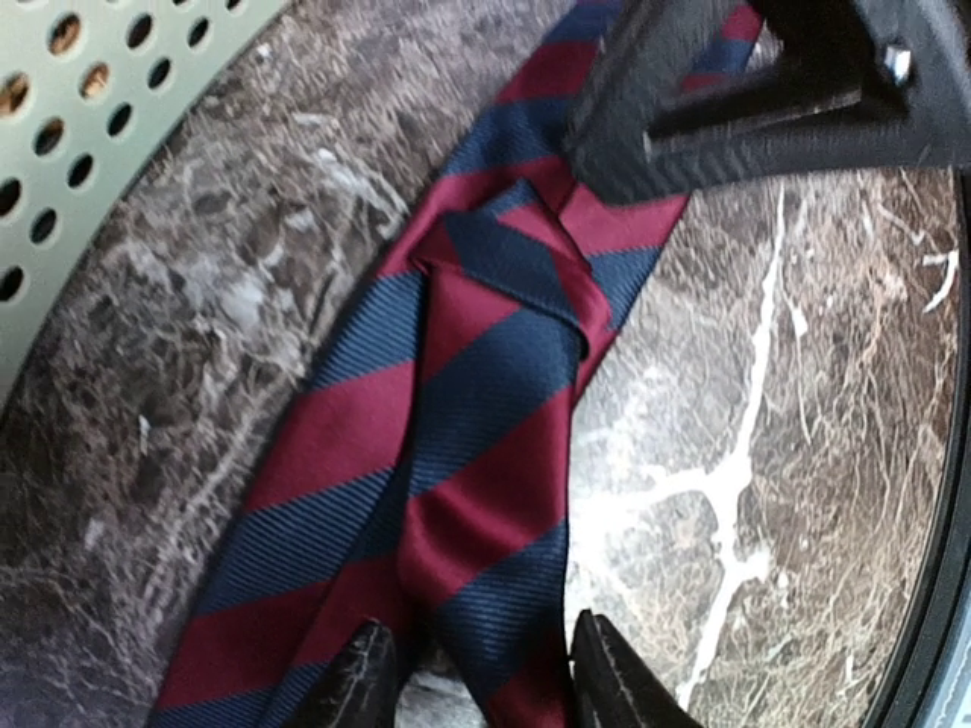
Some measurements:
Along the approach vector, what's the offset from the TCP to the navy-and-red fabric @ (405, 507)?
0.8 inches

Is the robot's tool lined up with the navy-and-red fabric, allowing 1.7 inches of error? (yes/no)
yes

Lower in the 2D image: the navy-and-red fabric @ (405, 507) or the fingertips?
the fingertips

